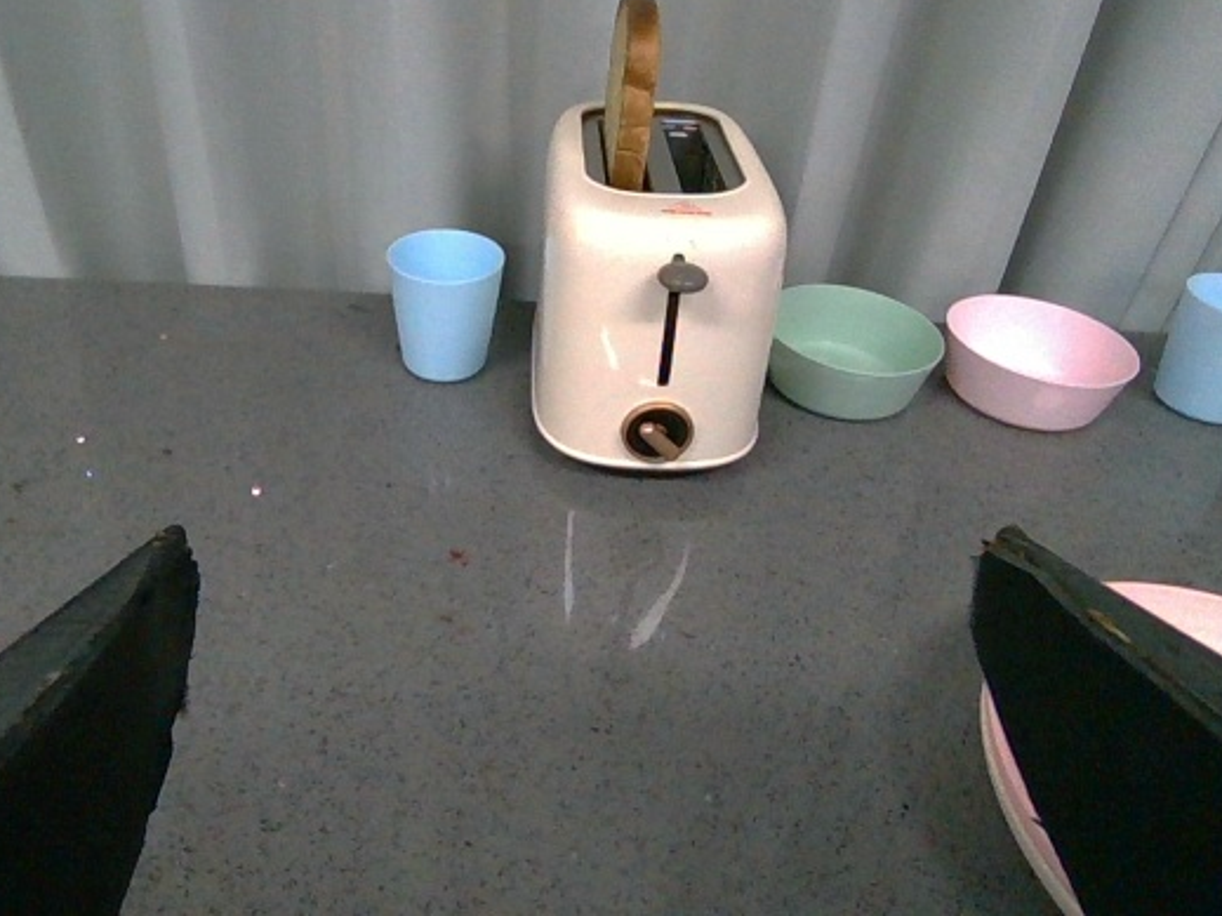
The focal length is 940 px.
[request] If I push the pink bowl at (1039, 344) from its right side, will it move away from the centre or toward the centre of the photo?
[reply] toward the centre
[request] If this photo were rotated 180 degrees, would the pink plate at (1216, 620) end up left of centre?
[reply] yes
